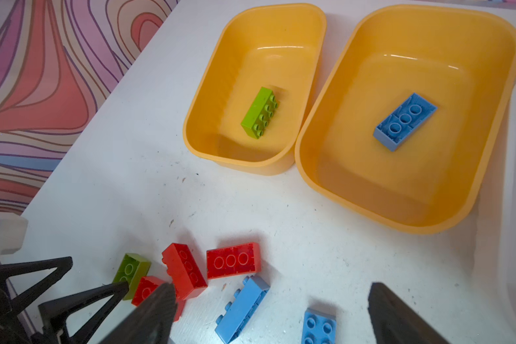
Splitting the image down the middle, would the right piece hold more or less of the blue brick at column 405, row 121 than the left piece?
more
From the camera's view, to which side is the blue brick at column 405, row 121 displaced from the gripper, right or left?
right
